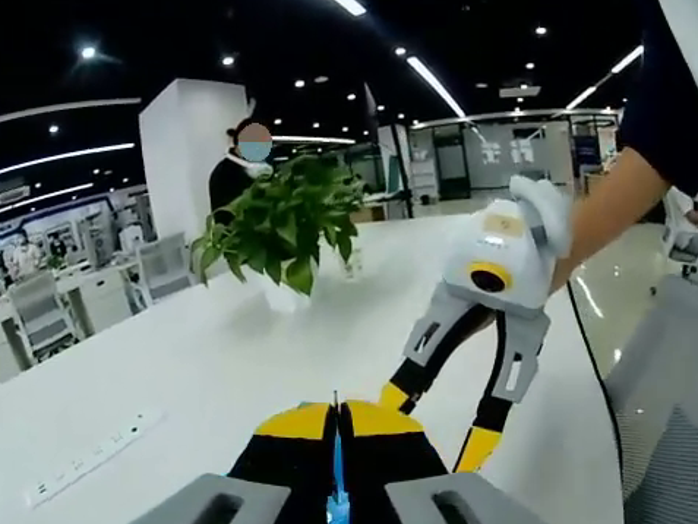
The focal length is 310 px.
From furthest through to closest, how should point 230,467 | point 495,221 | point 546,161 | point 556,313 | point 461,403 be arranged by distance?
point 546,161 → point 556,313 → point 461,403 → point 230,467 → point 495,221

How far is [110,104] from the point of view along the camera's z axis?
264.0 cm

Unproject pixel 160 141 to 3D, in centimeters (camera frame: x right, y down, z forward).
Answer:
(-218.4, -141.8, 291.8)

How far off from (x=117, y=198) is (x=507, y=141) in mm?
7499

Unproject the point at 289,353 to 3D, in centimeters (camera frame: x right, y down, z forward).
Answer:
(-10.6, 16.3, 52.6)

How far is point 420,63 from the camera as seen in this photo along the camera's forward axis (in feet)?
11.932

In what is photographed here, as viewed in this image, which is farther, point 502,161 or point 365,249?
point 502,161

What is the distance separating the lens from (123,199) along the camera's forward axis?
4.669 meters

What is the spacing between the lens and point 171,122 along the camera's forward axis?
2.758 meters

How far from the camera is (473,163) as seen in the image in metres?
5.375

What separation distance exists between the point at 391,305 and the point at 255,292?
45.1cm

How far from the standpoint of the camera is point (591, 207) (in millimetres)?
206

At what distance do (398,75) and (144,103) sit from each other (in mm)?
3764

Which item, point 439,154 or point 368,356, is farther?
point 439,154

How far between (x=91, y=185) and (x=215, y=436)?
20.276 ft

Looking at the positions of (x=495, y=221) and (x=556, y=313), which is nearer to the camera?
(x=495, y=221)

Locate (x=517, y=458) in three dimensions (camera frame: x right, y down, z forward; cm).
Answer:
(17.1, 19.5, 22.9)

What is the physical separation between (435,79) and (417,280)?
4.698 meters

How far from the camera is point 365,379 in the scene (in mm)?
423

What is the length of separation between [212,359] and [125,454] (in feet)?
0.892

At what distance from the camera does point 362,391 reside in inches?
15.57

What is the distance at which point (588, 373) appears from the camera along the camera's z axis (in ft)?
0.994

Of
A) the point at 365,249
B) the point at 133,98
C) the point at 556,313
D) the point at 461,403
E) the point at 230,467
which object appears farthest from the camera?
the point at 133,98
